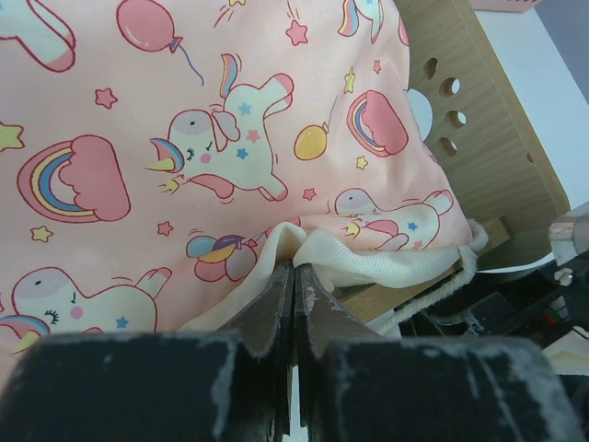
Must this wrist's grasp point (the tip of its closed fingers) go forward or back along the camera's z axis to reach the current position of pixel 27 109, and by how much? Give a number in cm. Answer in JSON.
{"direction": "back", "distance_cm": 2.1}

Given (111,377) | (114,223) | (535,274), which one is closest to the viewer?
(111,377)

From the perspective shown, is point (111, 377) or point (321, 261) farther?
point (321, 261)

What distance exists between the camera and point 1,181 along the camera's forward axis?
0.424 ft

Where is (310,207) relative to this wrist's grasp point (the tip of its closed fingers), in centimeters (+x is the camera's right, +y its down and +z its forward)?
(0.8, -2.6, 3.3)

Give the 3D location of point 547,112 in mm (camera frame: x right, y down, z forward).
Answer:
(304, -132, 436)

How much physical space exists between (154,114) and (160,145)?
0.49 inches

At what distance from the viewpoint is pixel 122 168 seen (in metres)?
0.15

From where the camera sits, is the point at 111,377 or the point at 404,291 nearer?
the point at 111,377

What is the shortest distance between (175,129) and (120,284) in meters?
0.07

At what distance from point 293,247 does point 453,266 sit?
0.08 meters

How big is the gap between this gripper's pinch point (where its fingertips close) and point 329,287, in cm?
1.7

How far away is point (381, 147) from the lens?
190 millimetres

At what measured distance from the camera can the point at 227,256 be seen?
16.9 centimetres

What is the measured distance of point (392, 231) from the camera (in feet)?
0.52

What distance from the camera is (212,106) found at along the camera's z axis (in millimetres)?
154

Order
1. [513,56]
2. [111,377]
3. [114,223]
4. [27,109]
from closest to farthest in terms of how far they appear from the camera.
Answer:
[111,377]
[27,109]
[114,223]
[513,56]

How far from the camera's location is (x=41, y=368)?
0.105 feet

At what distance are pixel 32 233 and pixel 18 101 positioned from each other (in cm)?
4.9

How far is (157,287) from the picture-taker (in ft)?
0.52

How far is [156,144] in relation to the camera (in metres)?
0.15

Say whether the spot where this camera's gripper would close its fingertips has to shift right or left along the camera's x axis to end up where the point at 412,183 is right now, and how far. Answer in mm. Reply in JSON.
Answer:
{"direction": "right", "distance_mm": 60}

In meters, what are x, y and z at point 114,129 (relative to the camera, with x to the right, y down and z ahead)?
(-0.074, -0.036, 0.141)

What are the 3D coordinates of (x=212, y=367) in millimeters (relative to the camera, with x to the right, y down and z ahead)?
(-8, 13, 32)

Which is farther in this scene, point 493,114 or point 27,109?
point 493,114

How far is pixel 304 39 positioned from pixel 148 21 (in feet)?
0.21
